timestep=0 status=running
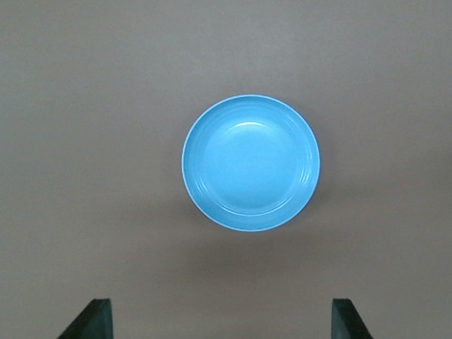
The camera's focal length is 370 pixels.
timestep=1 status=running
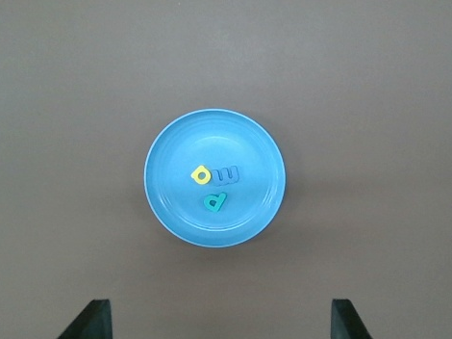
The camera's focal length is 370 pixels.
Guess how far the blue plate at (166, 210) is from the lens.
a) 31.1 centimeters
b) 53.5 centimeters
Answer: b
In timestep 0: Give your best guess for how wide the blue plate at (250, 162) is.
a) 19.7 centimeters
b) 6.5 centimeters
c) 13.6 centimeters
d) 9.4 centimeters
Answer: a
